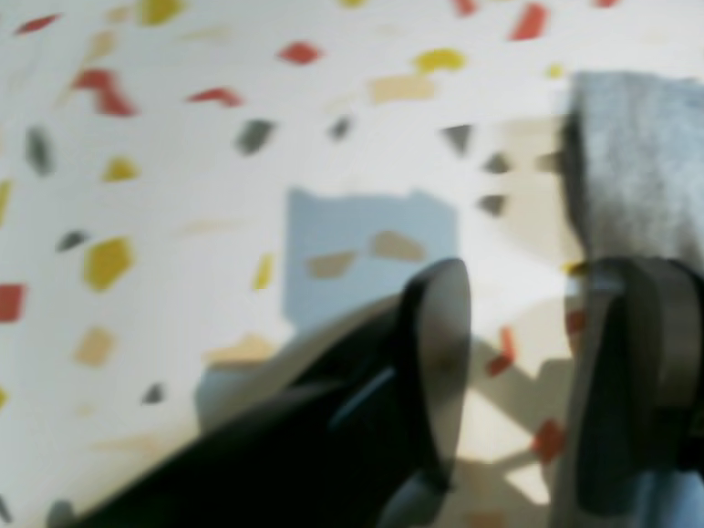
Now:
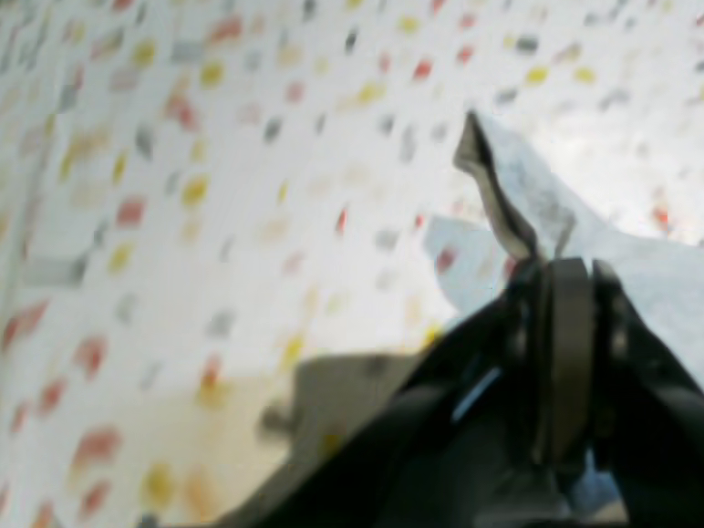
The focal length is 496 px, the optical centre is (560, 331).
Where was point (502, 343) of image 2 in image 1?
on the gripper
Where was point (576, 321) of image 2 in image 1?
moved
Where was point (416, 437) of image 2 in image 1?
on the gripper
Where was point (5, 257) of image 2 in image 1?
out of view
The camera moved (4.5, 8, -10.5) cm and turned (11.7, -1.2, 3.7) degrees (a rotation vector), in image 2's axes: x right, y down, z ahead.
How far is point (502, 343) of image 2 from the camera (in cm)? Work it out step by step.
In image 1: it moves with the camera, so can't triangulate
Depth ≈ 9.4 cm
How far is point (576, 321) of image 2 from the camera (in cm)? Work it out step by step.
In image 1: it moved, so can't triangulate
Depth ≈ 9.8 cm
